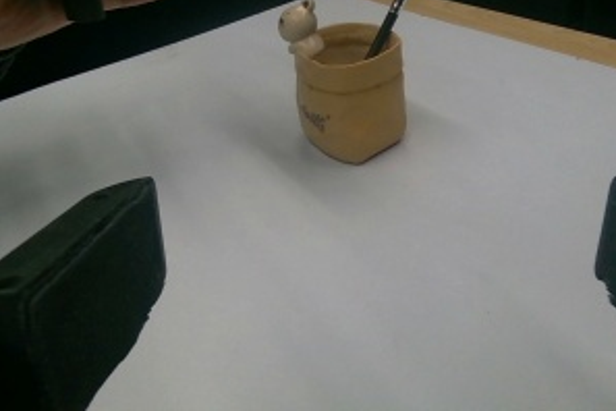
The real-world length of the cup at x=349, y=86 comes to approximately four inches.
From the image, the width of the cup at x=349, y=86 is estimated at three inches.
